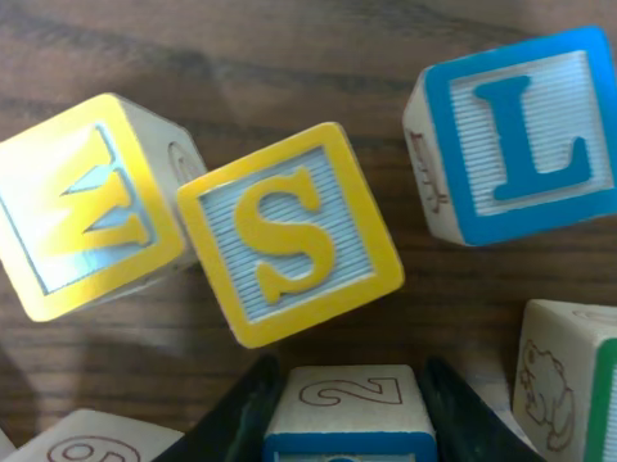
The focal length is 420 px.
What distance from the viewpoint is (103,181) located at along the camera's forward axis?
0.235 feet

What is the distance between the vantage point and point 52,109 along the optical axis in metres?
0.11

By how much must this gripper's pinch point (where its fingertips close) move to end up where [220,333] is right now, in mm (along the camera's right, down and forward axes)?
(-28, -9, 8)

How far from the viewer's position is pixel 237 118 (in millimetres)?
100

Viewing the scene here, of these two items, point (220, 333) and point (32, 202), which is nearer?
point (32, 202)

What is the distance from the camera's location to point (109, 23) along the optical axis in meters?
0.10

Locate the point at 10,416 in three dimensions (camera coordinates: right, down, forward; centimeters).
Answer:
(-7.3, 4.6, 11.0)

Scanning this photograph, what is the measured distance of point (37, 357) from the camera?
4.26 inches

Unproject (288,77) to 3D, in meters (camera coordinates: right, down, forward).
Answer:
(-0.004, -0.036, 0.098)

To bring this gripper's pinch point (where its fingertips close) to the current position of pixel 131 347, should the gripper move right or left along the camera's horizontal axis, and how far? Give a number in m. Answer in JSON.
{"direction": "left", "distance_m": 0.050}

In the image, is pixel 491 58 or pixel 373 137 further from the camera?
pixel 373 137

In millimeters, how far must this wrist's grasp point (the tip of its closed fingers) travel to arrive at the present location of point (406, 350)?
17

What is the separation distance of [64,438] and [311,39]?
0.10 m

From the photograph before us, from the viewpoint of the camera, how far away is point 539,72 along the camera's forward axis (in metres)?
0.06

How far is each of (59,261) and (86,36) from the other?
0.200 feet

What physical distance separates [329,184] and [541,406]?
6.3cm

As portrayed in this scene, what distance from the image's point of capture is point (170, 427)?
10.5cm

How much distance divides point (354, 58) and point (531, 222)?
0.185 feet

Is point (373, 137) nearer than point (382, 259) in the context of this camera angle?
No

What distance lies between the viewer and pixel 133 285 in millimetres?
77

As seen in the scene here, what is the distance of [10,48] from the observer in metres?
0.11

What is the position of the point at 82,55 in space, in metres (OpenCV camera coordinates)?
(-0.054, -0.042, 0.104)

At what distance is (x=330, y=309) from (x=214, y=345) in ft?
0.15

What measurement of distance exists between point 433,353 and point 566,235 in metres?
0.04
